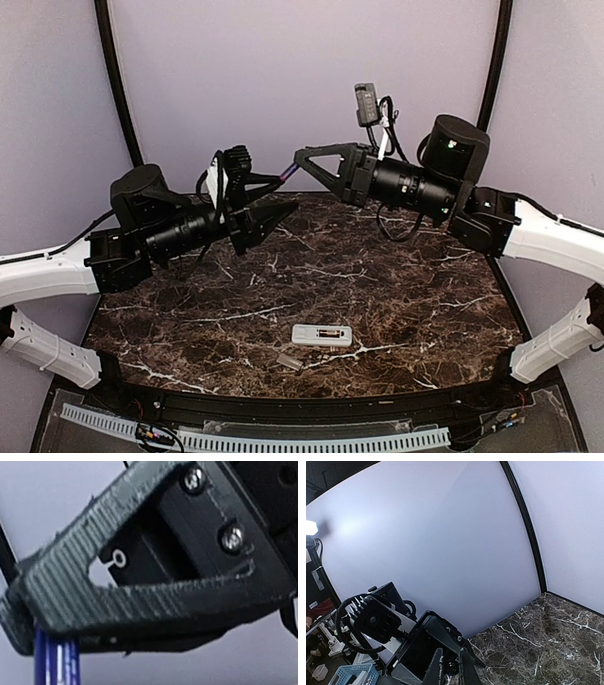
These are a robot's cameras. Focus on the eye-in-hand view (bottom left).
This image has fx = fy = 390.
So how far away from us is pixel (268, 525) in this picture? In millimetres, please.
121 mm
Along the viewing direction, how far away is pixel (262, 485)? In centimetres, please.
12.2 cm
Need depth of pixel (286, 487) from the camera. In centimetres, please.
11.8 cm
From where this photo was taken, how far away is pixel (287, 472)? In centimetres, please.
12.0 cm
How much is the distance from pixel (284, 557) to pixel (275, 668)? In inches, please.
28.3 in
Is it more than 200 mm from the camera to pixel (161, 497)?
No
